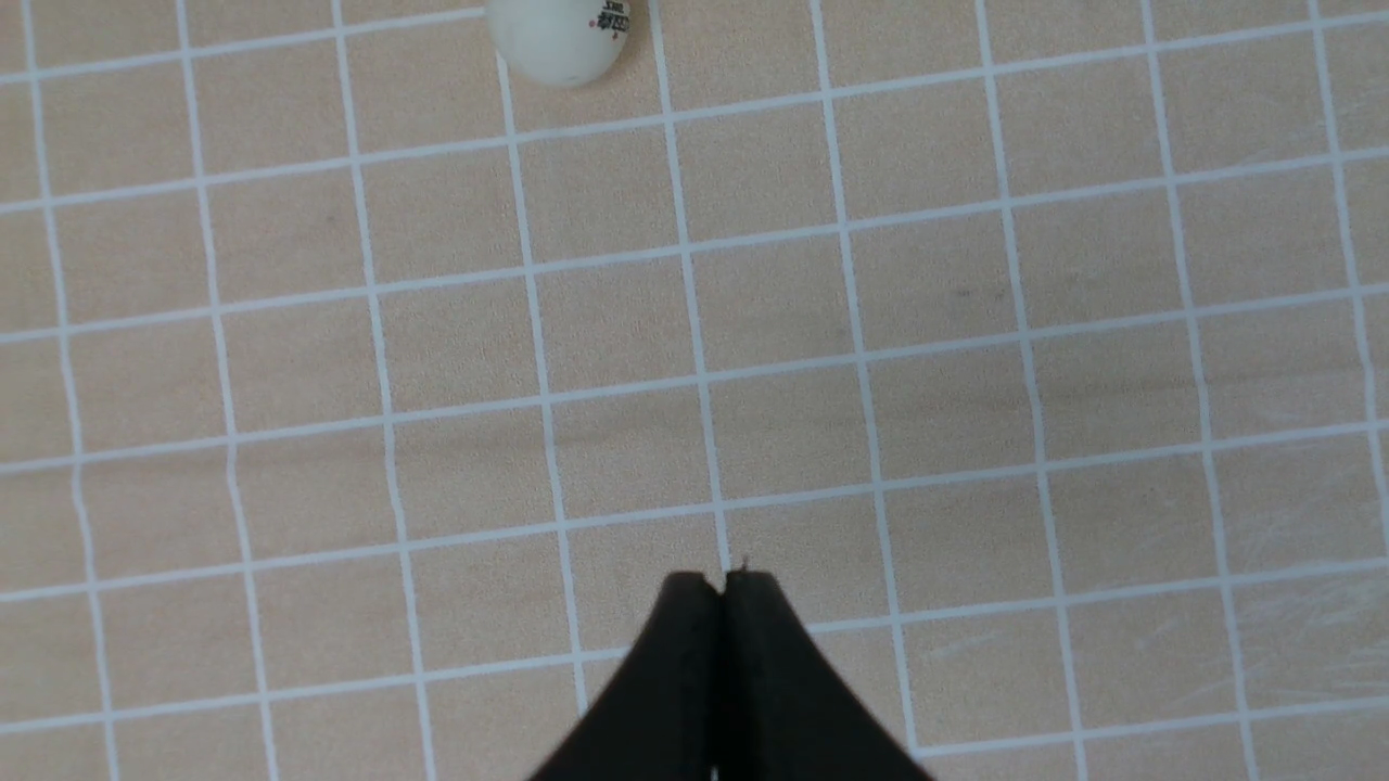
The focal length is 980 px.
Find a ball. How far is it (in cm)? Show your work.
Position in the image: (557, 36)
Edge pixels: (494, 43), (624, 43)
Apparent size = 624 − 494 = 130 px
Real size ≈ 3.6 cm
Depth = focal length × real size ÷ apparent size = 980 × 3.6 ÷ 130 = 27.1 cm
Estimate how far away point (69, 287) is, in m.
0.300
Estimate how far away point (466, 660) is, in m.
0.294
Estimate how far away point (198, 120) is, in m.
0.300
